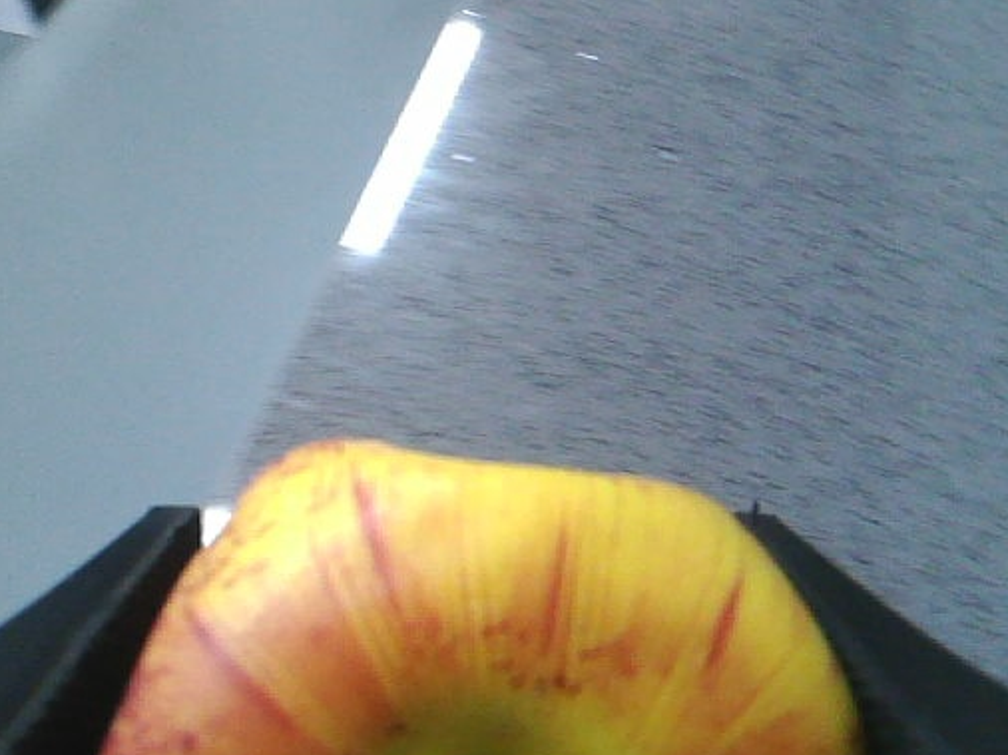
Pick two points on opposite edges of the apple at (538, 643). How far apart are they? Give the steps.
Physical size ≈ 5.8 cm
Endpoints: (148, 643), (825, 643)
Apparent size = 825 − 148 = 677 px
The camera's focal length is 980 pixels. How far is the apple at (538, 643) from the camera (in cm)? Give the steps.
Depth = focal length × physical size / apparent size = 980 × 5.8 / 677 = 8.4 cm
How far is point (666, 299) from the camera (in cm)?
41.6
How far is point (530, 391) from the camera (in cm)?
39.0
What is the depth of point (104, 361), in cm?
144.6
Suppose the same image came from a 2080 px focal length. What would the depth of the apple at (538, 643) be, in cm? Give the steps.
Depth = focal length × physical size / apparent size = 2080 × 5.8 / 677 = 17.8 cm
